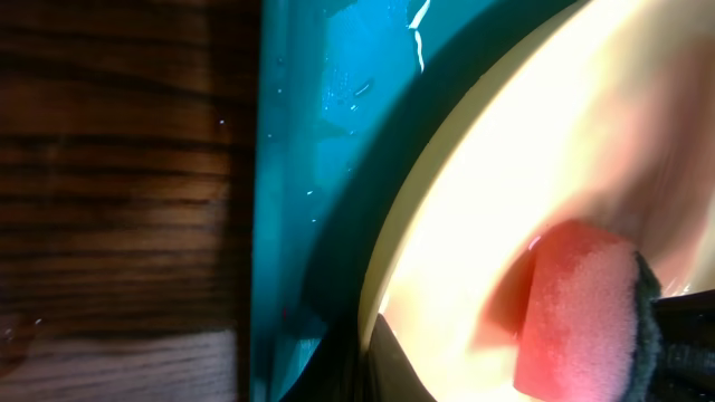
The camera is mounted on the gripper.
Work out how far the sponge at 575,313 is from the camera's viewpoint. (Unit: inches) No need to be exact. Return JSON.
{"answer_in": 4}

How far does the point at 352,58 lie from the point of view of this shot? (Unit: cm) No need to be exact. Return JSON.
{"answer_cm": 8}

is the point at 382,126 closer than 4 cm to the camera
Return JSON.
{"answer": false}

